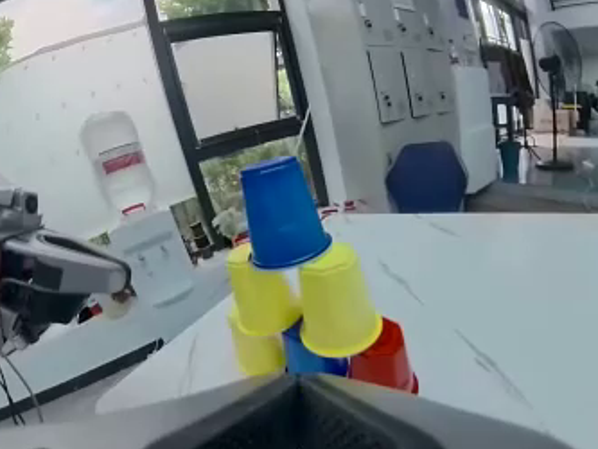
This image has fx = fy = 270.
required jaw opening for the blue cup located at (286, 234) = 48 millimeters
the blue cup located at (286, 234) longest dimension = 78 millimeters
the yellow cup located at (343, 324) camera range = 201 millimeters
